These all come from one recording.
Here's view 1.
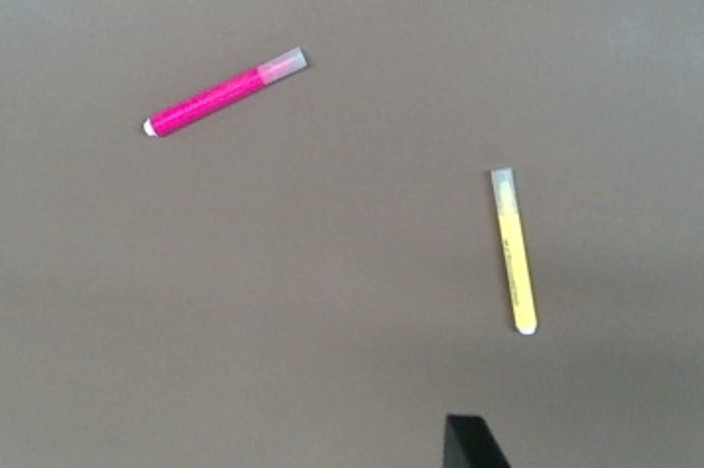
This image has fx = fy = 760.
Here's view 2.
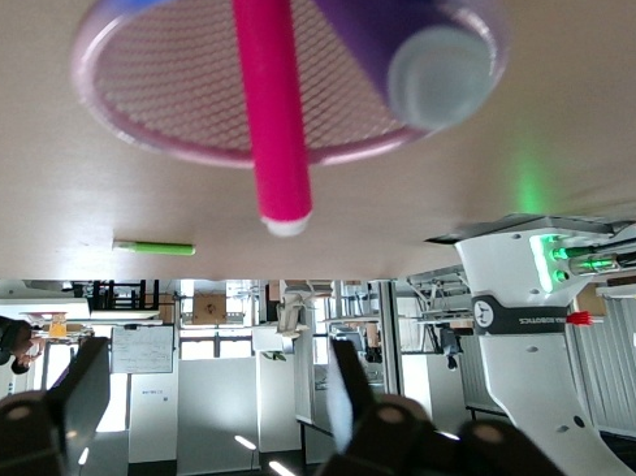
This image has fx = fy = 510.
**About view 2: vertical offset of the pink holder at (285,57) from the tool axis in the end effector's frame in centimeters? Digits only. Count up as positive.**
9.4

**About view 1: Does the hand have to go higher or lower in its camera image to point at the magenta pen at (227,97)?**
up

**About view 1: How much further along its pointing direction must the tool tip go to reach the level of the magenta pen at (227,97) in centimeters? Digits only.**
42.7

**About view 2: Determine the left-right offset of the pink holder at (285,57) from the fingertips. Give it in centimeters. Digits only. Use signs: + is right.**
1.8

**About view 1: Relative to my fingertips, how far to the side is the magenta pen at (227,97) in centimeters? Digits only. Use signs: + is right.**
-2.4

